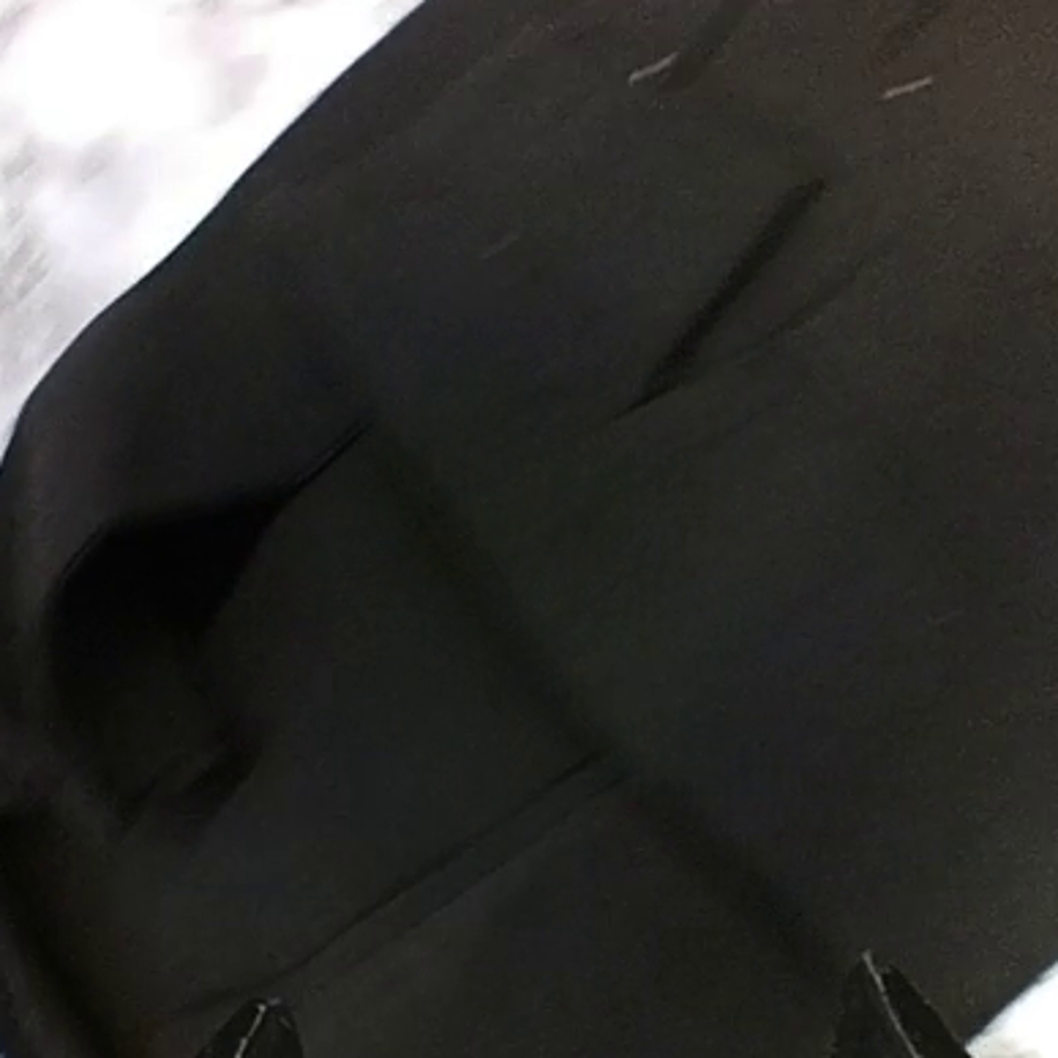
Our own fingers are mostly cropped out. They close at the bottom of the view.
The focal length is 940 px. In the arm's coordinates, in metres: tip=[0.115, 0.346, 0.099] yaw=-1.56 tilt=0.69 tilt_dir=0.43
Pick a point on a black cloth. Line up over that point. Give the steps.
Black cloth: pixel (723, 497)
Spot straight below the gripper: (673, 910)
Gap right in the image ≈ 0.013 m
Gap up in the image ≈ 0.078 m
Image right, in the arm's axes = (cos(yaw), sin(yaw)) = (cos(-1.56), sin(-1.56)) = (0.011, -1.000)
Image up, in the arm's axes = (-sin(yaw), cos(yaw)) = (1.000, 0.011)
Move = gap right × image right + gap up × image up = 0.013 × (0.011, -1.000) + 0.078 × (1.000, 0.011) = (0.078, -0.012) m
Goal = tip + move = (0.115, 0.346) + (0.078, -0.012) = (0.193, 0.334) m
Distance to move = √(0.078² + (-0.012)²) = 0.079 m
Lined up before moving (within 0.02 m)? 0.079 ≥ 0.02, so no
